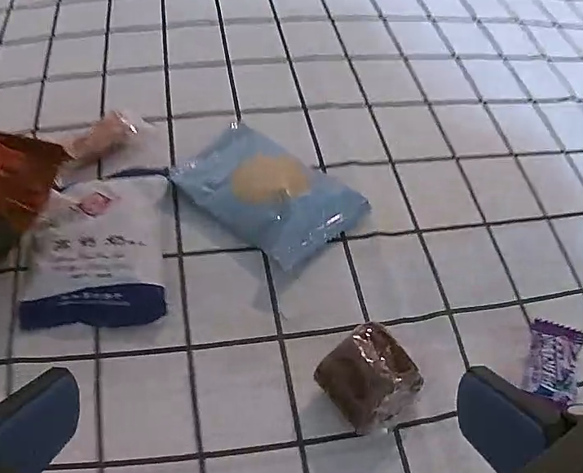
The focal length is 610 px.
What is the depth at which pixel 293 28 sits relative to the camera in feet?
1.291

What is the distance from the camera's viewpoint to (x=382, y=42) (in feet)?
1.289

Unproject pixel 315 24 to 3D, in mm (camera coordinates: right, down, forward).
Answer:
(17, -145, 401)

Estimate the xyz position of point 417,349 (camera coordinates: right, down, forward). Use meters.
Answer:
(0.054, 0.048, 0.253)

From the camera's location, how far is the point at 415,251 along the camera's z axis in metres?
0.286

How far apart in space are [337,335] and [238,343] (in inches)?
1.64

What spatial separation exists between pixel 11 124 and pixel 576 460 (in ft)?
1.077

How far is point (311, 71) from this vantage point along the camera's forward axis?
1.204 feet

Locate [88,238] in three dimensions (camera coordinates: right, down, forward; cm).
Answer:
(-8.7, 0.1, 25.2)

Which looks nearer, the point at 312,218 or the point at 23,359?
the point at 23,359

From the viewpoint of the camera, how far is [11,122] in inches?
12.59

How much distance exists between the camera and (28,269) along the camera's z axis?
0.816ft

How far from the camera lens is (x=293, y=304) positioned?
0.263 metres

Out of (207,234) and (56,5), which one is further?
(56,5)

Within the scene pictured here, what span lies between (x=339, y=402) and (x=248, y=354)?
0.149 ft

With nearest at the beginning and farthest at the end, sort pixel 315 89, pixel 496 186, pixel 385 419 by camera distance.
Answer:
pixel 385 419, pixel 496 186, pixel 315 89

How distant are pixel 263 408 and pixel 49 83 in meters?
0.237

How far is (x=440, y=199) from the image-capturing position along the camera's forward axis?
30.9cm

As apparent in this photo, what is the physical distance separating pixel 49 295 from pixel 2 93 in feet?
0.534

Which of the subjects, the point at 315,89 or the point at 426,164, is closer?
the point at 426,164

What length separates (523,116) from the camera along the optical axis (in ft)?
1.179

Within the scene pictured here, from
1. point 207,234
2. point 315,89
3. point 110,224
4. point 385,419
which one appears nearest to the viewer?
point 385,419

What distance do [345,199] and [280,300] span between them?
0.194 feet
